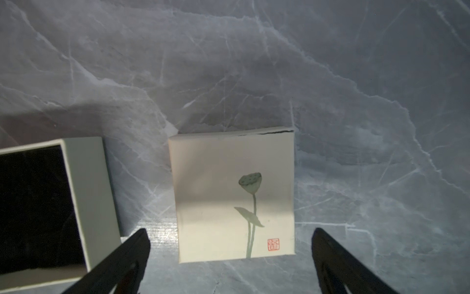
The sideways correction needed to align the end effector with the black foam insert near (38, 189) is 151 mm to the left.
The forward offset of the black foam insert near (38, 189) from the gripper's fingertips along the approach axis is 36 mm.
